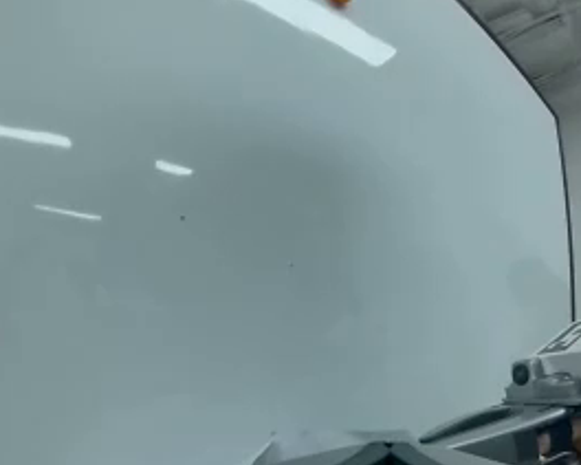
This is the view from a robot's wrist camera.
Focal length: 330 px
How far back from the lens is the spot at pixel column 529, row 283 in mm? Leave out the unit. 433
I'd like the distance from the camera to the spot at pixel column 119, row 195. Use mm. Leave out the unit. 204
depth from camera for the spot at pixel column 342, row 212
Use mm. Leave out the unit. 277
am i right that the spot at pixel column 324, row 331 is further from camera than the spot at pixel column 434, row 195
True or false? False.
The spot at pixel column 324, row 331 is how far from the spot at pixel column 529, row 283 in mm? Leave out the unit. 397
